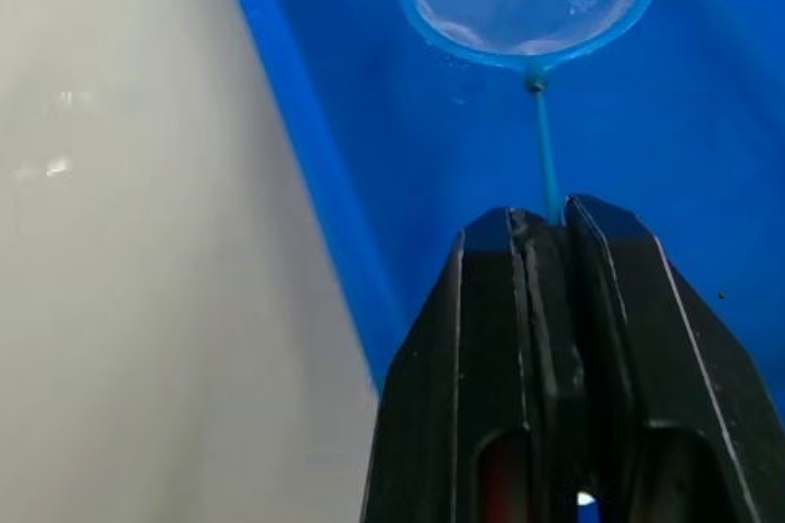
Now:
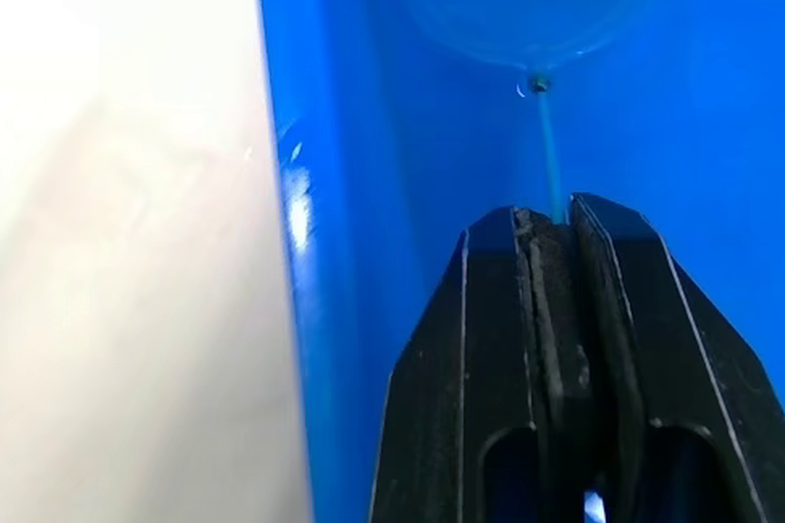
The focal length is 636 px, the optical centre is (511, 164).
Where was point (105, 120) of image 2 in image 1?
[38, 89]
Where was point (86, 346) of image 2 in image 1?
[58, 255]
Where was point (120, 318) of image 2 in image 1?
[84, 231]
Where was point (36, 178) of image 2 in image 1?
out of view
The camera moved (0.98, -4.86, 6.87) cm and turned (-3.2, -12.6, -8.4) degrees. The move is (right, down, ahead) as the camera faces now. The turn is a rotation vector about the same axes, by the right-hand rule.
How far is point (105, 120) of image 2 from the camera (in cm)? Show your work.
Match in image 1: (38, 89)
Lens distortion: small
Without the rotation = (38, 89) rotated by (3.2, 12.6, 8.4) degrees = (239, 12)
Disparity in x = 239 - 105 = 134 px
Pixels from centre = 239 - 511 = -272 px
Depth = (focal length × move right - pixels from centre × move ahead) / disparity = (636 × 0.98 - (-272) × 6.87) / 134 = (623.28 - (-1868.64)) / 134 = 2491.92 / 134 = 18.6 cm
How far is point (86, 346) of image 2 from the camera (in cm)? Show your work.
Match in image 1: (58, 255)
Lens distortion: small
Without the rotation = (58, 255) rotated by (3.2, 12.6, 8.4) degrees = (239, 161)
Disparity in y = 161 - 346 = -185 px
Pixels from centre = 161 - 164 = -3 px
Depth = (focal length × move down - pixels from centre × move ahead) / disparity = (636 × (-4.86) - (-3) × 6.87) / (-185) = (-3090.96 - (-20.61)) / (-185) = -3070.35 / (-185) = 16.6 cm
